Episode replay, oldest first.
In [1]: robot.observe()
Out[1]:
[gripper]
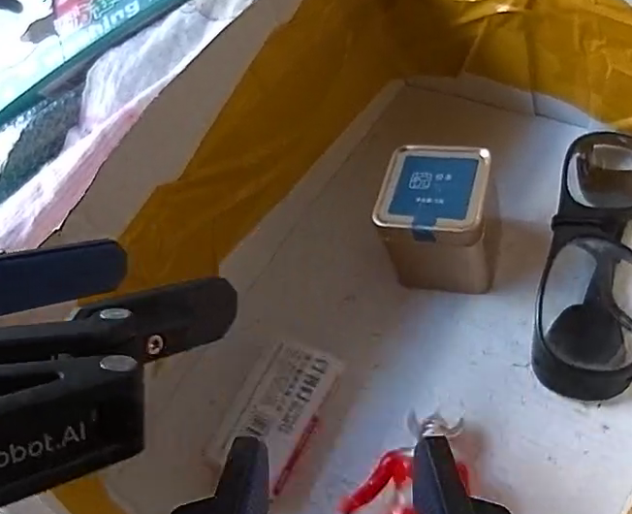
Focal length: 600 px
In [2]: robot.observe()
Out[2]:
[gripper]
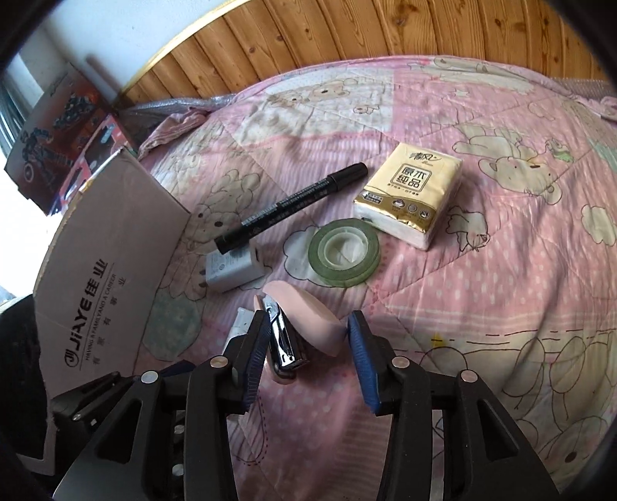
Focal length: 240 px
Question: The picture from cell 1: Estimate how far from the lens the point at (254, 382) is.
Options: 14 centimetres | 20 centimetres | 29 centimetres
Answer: 29 centimetres

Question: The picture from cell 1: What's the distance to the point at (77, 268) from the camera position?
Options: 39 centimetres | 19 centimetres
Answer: 19 centimetres

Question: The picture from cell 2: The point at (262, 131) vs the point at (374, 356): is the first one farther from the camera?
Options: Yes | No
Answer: Yes

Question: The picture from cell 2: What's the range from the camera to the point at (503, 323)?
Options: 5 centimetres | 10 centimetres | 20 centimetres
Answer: 10 centimetres

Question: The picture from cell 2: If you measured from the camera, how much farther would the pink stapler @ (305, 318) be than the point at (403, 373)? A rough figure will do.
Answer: 5 centimetres

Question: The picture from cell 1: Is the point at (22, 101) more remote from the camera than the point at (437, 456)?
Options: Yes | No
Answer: Yes

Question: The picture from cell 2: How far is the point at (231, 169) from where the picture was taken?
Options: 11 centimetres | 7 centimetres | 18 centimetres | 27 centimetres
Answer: 27 centimetres

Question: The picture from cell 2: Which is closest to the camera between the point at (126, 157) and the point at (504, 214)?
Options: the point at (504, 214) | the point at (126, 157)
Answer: the point at (504, 214)

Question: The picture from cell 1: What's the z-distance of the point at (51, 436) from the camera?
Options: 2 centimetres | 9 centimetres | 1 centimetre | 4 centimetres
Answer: 9 centimetres

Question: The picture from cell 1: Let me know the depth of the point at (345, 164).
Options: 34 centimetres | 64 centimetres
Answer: 34 centimetres

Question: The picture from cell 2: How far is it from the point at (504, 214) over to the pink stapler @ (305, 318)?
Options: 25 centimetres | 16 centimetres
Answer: 16 centimetres

